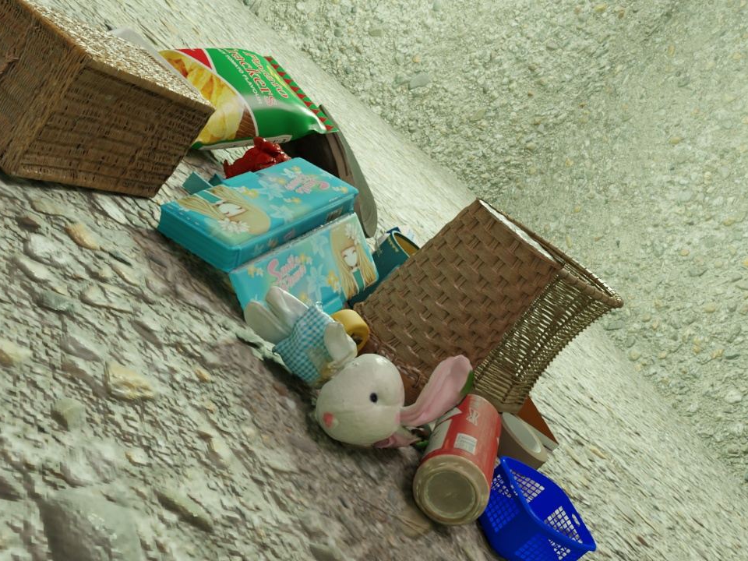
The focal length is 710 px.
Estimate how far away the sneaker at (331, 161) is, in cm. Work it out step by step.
Edge pixels: (282, 143), (372, 237)
Actual size parallel to the image plane ~ 18.8 cm
Apparent size = sqrt((372 - 282)**2 + (237 - 143)**2) = 130 px
Depth = focal length * actual size / apparent size = 710 * 18.8 / 130 = 102.7 cm
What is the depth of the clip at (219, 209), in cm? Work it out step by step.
Edge pixels: (186, 180), (261, 234)
Actual size parallel to the image plane ~ 10.9 cm
Apparent size = sqrt((261 - 186)**2 + (234 - 180)**2) = 92 px
Depth = focal length * actual size / apparent size = 710 * 10.9 / 92 = 84.1 cm
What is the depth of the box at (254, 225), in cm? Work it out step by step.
Edge pixels: (157, 228), (363, 228)
Actual size parallel to the image plane ~ 21.3 cm
Apparent size = 363 - 157 = 206 px
Depth = focal length * actual size / apparent size = 710 * 21.3 / 206 = 73.4 cm
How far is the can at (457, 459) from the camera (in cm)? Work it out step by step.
Edge pixels: (484, 398), (437, 522)
Actual size parallel to the image plane ~ 12.8 cm
Apparent size = sqrt((484 - 437)**2 + (522 - 398)**2) = 133 px
Depth = focal length * actual size / apparent size = 710 * 12.8 / 133 = 68.3 cm
